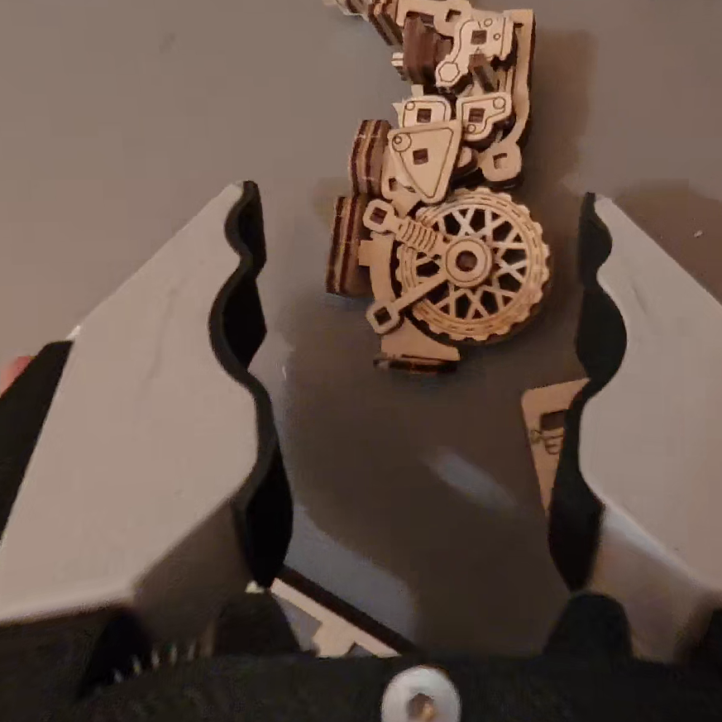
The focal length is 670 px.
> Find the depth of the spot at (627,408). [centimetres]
I'd estimate 8.0 centimetres.
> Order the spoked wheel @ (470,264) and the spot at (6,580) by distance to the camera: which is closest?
That would be the spot at (6,580).
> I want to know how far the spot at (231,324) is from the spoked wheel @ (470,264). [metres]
Roughly 0.059 metres.
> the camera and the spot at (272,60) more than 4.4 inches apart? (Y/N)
Y.
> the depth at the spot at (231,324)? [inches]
Roughly 4.0 inches.
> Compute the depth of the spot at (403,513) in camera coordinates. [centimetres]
The spot at (403,513) sits about 16.0 centimetres away.
